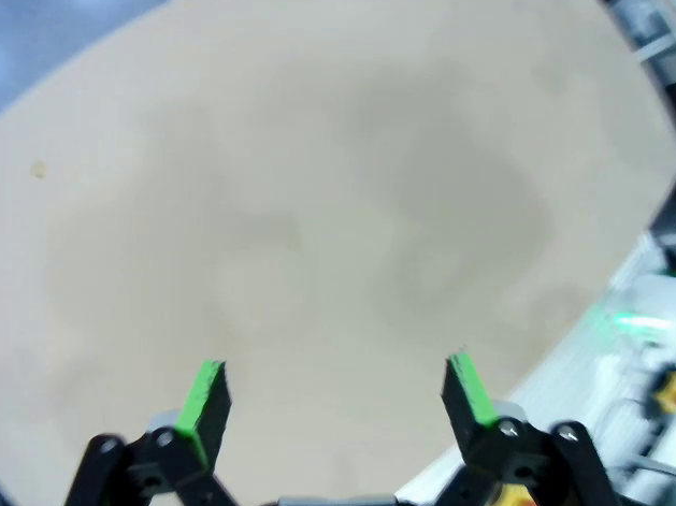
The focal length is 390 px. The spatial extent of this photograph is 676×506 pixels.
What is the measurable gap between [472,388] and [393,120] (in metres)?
0.327

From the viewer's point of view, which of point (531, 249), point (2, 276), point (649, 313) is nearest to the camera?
point (2, 276)

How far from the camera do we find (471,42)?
1.377ft

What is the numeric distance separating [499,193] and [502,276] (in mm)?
92

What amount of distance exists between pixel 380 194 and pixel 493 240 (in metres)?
0.137

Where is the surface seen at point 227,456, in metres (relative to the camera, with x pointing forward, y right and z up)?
(0.322, -0.104, -0.190)

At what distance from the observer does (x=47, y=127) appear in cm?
30.6

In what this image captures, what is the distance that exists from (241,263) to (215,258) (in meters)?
0.024

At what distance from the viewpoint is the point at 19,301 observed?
0.940ft

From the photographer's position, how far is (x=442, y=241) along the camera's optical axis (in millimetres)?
387

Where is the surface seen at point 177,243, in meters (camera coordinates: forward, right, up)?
(0.330, -0.144, 0.009)

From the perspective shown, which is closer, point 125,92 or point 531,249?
point 125,92

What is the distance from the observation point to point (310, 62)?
37.1 centimetres

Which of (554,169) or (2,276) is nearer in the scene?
(2,276)

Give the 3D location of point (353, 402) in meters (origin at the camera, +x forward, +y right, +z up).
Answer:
(0.354, 0.014, -0.143)

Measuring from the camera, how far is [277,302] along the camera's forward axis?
346mm

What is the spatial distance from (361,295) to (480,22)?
389mm

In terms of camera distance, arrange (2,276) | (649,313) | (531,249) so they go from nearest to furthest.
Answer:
(2,276), (531,249), (649,313)

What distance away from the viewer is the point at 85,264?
0.308 meters

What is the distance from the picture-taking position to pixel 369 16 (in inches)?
15.42

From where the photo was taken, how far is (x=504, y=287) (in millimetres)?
401

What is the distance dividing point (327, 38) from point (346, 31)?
0.025 m
